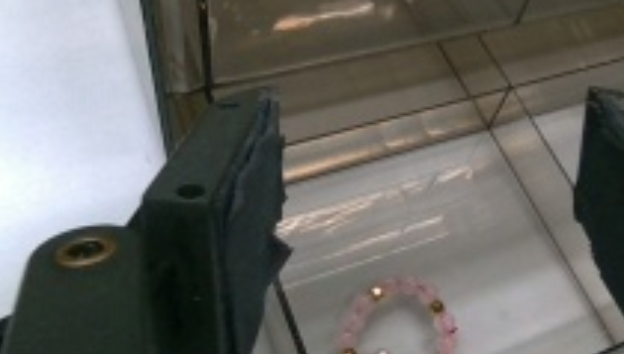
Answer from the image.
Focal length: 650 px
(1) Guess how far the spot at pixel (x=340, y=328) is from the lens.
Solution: Looks like 5.7in.
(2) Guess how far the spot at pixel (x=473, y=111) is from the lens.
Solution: Looks like 6.8in.
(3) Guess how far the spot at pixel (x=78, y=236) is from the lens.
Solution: Looks like 3.0in.
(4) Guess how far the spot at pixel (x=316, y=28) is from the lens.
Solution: Looks like 4.8in.
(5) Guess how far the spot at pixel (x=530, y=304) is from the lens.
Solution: Looks like 5.8in.
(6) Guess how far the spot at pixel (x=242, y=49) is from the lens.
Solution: Looks like 4.7in.
